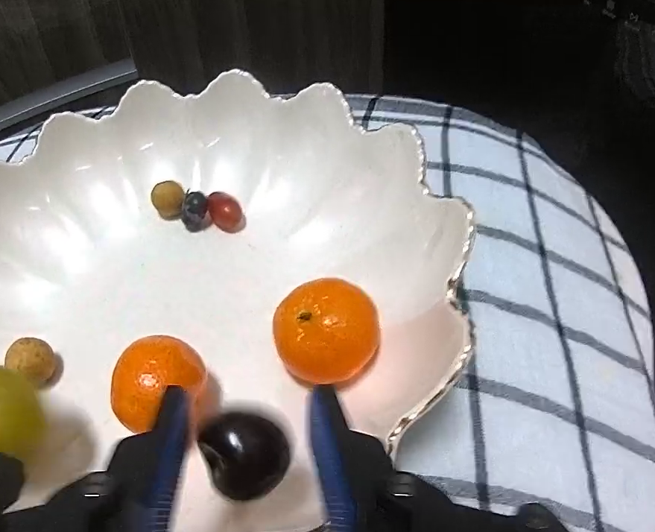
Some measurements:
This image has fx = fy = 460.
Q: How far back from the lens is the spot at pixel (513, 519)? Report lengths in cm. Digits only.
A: 7.3
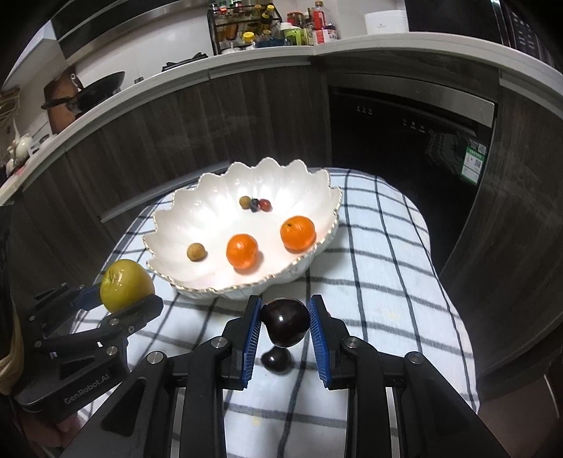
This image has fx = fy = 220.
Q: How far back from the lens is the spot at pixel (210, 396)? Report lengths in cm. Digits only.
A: 4.7
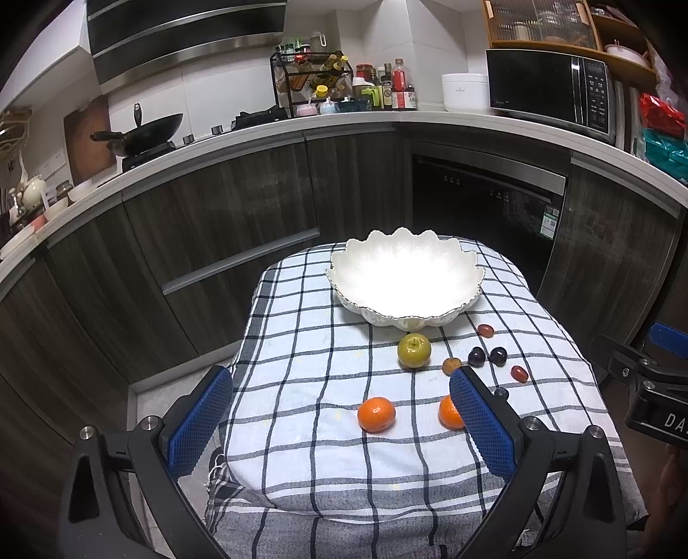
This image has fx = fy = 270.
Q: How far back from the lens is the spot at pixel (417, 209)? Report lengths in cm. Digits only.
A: 98.7
